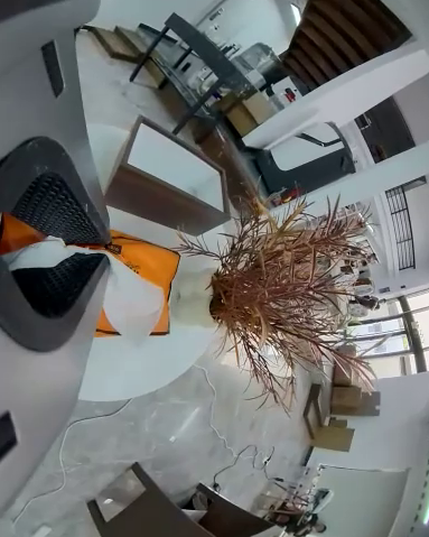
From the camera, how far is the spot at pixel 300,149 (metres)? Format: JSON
{"result_m": 1.52}
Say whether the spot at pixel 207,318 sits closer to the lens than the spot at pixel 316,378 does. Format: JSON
{"result": true}
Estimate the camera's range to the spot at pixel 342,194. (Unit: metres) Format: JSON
{"result_m": 1.22}
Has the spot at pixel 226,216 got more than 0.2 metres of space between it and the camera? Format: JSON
{"result": true}
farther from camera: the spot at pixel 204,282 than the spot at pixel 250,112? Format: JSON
{"result": false}
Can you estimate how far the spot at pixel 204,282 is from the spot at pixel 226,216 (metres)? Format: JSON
{"result_m": 0.12}
